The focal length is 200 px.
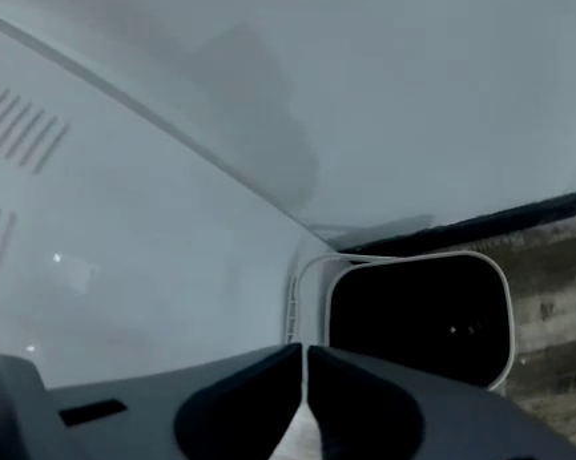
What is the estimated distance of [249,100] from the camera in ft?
0.504

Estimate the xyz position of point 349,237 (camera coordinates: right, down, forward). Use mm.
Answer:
(110, 12, 350)

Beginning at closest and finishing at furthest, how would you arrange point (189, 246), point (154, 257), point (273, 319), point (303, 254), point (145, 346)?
point (145, 346) → point (154, 257) → point (189, 246) → point (273, 319) → point (303, 254)

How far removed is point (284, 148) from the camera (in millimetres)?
195

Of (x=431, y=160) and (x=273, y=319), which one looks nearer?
(x=431, y=160)

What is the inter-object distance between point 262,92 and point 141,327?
204 millimetres

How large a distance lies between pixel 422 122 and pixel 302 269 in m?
0.242

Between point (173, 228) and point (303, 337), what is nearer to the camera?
point (173, 228)

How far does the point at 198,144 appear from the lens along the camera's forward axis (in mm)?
196

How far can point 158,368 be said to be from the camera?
0.420ft

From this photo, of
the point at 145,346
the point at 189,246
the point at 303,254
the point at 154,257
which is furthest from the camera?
the point at 303,254

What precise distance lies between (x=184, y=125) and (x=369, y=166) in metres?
0.189

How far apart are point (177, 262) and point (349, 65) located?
0.205 m

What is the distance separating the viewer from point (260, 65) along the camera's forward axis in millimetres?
127

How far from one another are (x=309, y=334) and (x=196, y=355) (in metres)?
0.173

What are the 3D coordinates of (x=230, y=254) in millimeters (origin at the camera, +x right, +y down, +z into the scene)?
(-62, 26, 215)

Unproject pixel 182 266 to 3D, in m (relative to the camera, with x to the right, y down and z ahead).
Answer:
(-0.095, 0.031, 0.172)

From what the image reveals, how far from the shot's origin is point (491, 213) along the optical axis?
228 mm

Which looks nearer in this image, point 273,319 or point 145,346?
point 145,346

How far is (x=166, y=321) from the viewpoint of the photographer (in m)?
0.147

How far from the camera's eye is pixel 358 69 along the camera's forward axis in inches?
4.69

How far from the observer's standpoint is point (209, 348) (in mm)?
166

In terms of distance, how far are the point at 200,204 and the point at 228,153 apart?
59 millimetres
